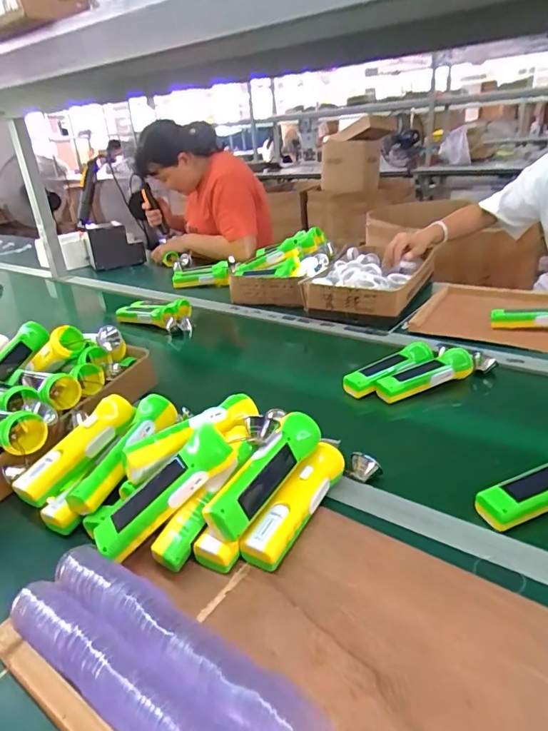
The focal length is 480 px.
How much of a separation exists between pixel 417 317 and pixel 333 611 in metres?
0.697

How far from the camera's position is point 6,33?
1.905 feet

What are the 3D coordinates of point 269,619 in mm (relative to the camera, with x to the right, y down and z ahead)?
(-4, 231, 435)

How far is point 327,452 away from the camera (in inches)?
22.19

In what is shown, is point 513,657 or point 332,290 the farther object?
point 332,290

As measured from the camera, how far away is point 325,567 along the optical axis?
0.470m

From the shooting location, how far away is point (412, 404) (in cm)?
76.9

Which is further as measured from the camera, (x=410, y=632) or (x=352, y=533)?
(x=352, y=533)

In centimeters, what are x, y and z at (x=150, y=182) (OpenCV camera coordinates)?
(-40.7, -60.6, 157.9)

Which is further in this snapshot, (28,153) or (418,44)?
(28,153)

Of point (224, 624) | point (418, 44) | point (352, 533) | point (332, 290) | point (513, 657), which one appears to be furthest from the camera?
point (332, 290)

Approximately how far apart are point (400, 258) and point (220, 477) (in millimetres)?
911

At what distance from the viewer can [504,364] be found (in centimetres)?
81.2

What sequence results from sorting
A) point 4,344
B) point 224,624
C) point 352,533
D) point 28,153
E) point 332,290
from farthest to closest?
1. point 28,153
2. point 332,290
3. point 4,344
4. point 352,533
5. point 224,624

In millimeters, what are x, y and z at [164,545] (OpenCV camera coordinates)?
(-106, 174, 463)

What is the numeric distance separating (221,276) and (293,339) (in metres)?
0.314

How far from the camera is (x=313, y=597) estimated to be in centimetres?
44.3

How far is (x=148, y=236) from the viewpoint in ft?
6.646

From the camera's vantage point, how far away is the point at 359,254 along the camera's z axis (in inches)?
50.21

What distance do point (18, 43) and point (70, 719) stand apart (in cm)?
72.2

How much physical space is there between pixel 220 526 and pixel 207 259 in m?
1.283

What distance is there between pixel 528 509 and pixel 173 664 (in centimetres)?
37.9

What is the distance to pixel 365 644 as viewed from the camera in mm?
401
